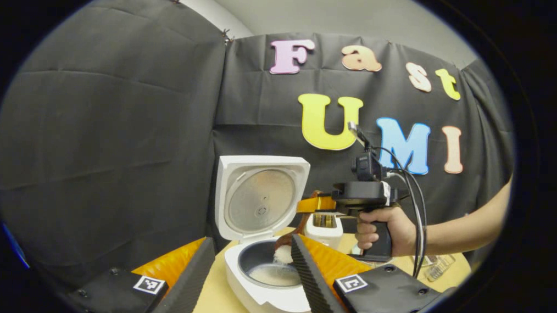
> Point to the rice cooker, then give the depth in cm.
(267, 292), 22.0 centimetres
